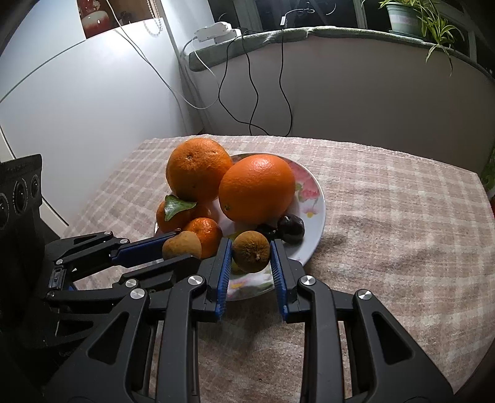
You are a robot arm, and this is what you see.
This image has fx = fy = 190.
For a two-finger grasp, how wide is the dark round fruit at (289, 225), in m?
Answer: 0.021 metres
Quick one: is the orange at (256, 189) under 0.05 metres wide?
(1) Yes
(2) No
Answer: (2) No
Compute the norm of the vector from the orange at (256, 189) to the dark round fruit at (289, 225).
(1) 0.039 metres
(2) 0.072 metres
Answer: (1) 0.039 metres
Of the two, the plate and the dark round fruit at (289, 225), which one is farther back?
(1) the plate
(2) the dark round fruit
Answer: (1) the plate
